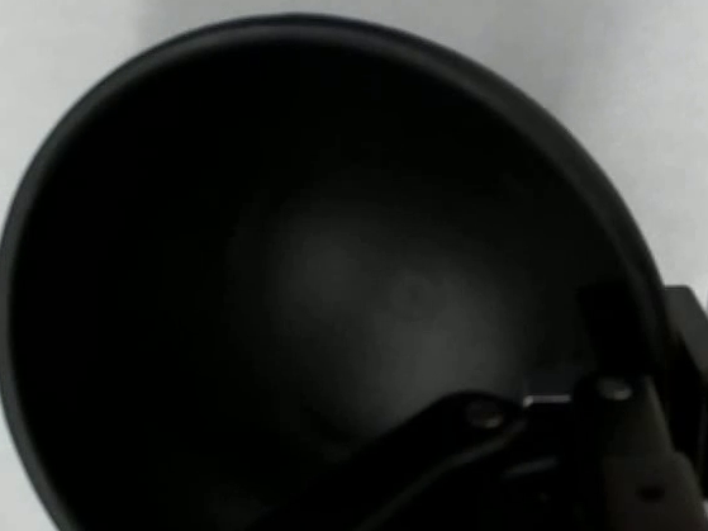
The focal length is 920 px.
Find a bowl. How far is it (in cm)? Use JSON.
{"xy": [322, 249], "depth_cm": 20.7}
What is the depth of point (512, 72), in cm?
26.5
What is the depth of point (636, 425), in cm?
11.5
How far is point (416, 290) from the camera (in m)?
0.207
